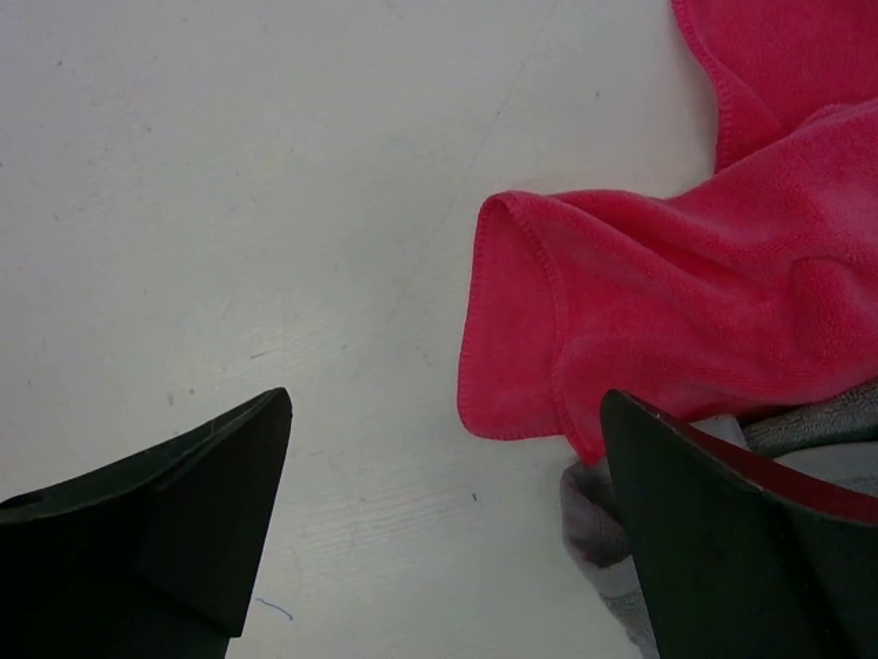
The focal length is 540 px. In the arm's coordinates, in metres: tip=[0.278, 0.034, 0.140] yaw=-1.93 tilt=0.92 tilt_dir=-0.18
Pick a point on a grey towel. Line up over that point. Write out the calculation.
Grey towel: at (825, 440)
Going straight down, the gripper lands at: (503, 378)
Offset right in the image ≈ 0.132 m
Offset up in the image ≈ -0.021 m
Image right, in the arm's axes = (cos(yaw), sin(yaw)) = (cos(-1.93), sin(-1.93)) = (-0.352, -0.936)
Image up, in the arm's axes = (-sin(yaw), cos(yaw)) = (0.936, -0.352)
Move = offset right × image right + offset up × image up = 0.132 × (-0.352, -0.936) + (-0.021) × (0.936, -0.352) = (-0.066, -0.116) m
Target = tip + move = (0.278, 0.034) + (-0.066, -0.116) = (0.212, -0.082) m
Length of the move = √((-0.066)² + (-0.116)²) = 0.133 m
Lined up before the move (within 0.02 m)? 0.133 ≥ 0.02, so no
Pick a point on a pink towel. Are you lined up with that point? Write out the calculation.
Pink towel: at (718, 298)
Going straight down, the gripper lands at: (503, 378)
Offset right in the image ≈ 0.092 m
Offset up in the image ≈ 0.036 m
Image right, in the arm's axes = (cos(yaw), sin(yaw)) = (cos(-1.93), sin(-1.93)) = (-0.352, -0.936)
Image up, in the arm's axes = (-sin(yaw), cos(yaw)) = (0.936, -0.352)
Move = offset right × image right + offset up × image up = 0.092 × (-0.352, -0.936) + 0.036 × (0.936, -0.352) = (0.001, -0.099) m
Target = tip + move = (0.278, 0.034) + (0.001, -0.099) = (0.279, -0.065) m
Length of the move = √(0.001² + (-0.099)²) = 0.099 m
Lined up (within 0.02 m)? 0.099 ≥ 0.02, so no
